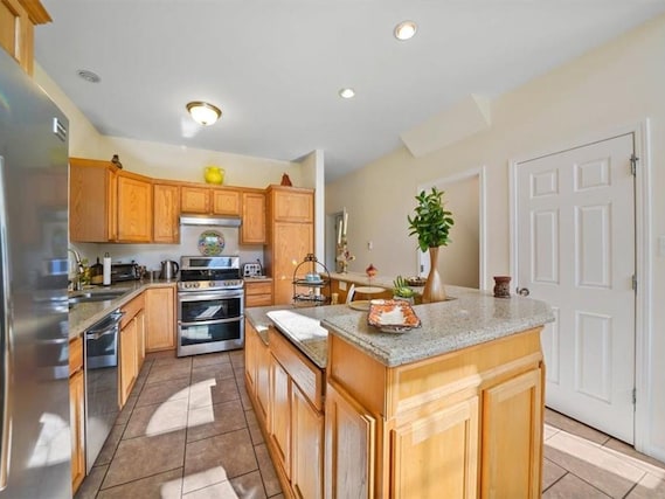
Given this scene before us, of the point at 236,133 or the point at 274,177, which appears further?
the point at 274,177

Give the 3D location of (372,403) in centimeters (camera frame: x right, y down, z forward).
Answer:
(12, 46, 80)

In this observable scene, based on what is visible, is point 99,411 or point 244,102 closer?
point 99,411

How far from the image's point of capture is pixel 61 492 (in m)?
0.95

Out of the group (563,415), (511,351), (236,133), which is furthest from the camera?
(236,133)

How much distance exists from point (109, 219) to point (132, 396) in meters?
1.77

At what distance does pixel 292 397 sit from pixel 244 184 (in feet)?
11.7

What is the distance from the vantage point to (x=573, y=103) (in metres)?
2.04

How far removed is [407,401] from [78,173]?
3.56 metres

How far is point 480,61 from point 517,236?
146 cm

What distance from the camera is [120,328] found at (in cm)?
194

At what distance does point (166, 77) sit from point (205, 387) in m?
2.76

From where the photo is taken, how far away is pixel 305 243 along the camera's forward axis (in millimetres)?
3917

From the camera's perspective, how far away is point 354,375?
881mm

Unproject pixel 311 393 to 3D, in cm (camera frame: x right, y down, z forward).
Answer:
(-9, 58, 108)

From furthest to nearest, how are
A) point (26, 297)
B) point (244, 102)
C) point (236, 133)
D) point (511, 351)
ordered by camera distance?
point (236, 133), point (244, 102), point (511, 351), point (26, 297)

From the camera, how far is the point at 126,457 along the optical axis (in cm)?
163

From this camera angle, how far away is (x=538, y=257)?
2.27 meters

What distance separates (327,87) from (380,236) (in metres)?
2.37

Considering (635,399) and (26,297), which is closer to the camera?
(26,297)

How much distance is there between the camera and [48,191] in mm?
876

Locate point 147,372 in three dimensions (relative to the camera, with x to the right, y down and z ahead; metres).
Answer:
(-1.93, 1.28, 2.75)

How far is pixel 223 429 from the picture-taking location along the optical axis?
1903mm
